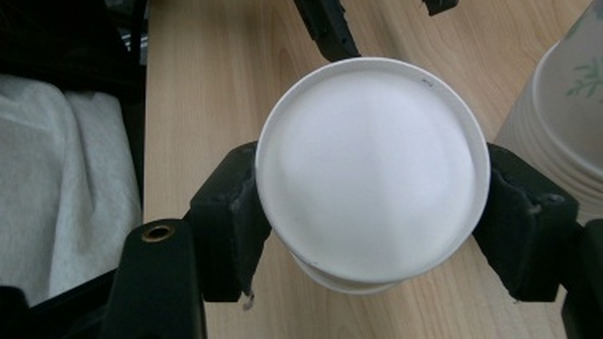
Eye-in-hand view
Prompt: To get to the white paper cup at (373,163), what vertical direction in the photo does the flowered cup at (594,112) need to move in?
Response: Down.

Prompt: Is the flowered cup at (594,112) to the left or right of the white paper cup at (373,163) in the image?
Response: Right.

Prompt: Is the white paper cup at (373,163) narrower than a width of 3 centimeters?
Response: No.

